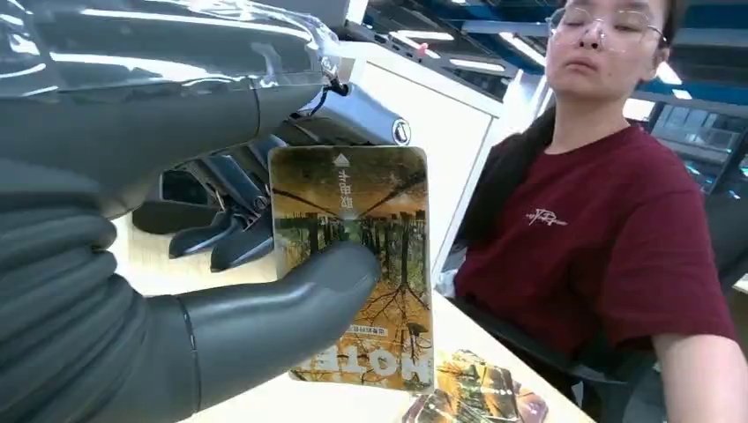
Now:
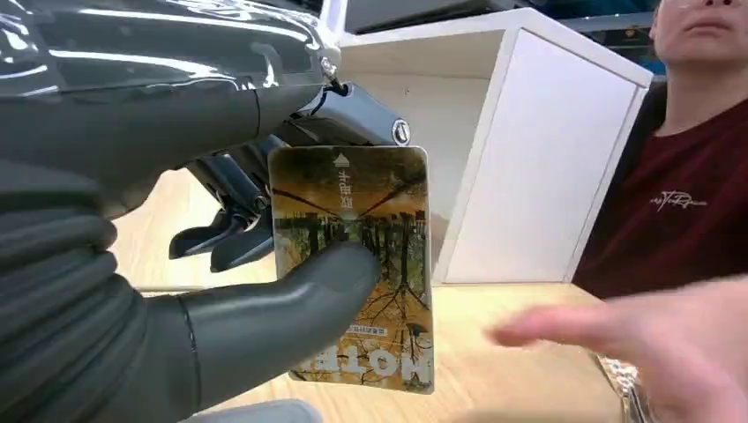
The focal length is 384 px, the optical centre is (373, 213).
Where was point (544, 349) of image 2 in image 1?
hidden
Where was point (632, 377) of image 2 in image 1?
hidden
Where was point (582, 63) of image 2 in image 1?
[433, 95]
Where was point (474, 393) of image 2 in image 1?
[266, 399]
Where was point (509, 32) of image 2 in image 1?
[357, 63]
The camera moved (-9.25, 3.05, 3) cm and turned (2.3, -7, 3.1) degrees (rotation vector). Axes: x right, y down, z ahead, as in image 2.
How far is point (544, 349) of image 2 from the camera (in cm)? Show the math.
Match in image 1: hidden, so can't triangulate
Depth by eye ≈ 29.1 cm
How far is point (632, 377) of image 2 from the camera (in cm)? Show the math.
Match in image 1: hidden, so can't triangulate
Depth by eye ≈ 26.6 cm
